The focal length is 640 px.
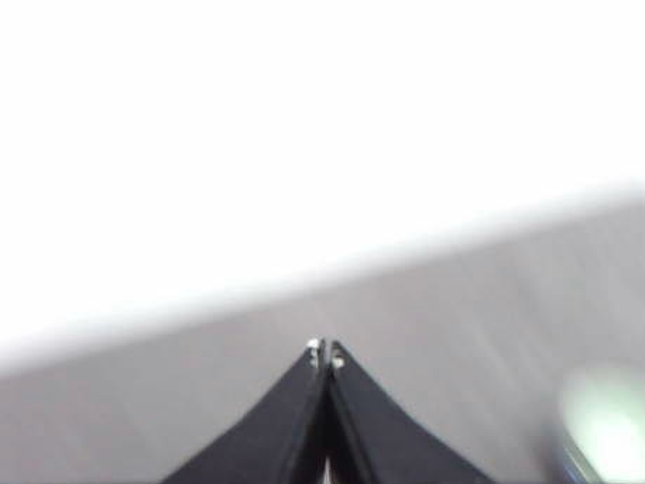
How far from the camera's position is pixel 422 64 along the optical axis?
88.4 cm

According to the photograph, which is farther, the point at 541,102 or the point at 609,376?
the point at 541,102

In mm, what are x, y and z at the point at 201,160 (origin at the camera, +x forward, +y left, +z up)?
(812, 154, 104)

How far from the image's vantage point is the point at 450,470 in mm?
83

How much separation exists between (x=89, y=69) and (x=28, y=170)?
133 mm

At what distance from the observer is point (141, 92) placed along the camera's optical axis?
744 millimetres

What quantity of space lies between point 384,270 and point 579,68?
17.35 inches

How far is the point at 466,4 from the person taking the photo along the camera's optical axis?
868 mm

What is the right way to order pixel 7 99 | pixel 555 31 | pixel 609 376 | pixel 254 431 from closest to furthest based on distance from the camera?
pixel 254 431 < pixel 7 99 < pixel 609 376 < pixel 555 31

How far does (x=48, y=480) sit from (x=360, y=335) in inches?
15.40

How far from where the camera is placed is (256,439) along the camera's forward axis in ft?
0.296

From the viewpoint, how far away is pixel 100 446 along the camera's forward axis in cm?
67.4

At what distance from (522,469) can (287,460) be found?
63.7 centimetres

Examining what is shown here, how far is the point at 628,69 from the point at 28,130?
90.1 centimetres

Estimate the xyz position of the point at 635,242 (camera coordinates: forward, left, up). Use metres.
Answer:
(1.021, -0.498, 0.000)

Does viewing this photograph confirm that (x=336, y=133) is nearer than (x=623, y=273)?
Yes

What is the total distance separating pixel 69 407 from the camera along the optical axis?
72.4cm

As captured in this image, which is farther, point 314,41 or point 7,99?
point 314,41

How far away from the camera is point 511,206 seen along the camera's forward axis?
1098 mm

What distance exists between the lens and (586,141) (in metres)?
1.093

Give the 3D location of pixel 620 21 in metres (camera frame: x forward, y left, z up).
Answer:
(0.984, -0.457, 0.339)

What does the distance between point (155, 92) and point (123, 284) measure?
0.255 m

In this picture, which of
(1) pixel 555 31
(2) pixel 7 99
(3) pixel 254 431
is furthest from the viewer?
(1) pixel 555 31
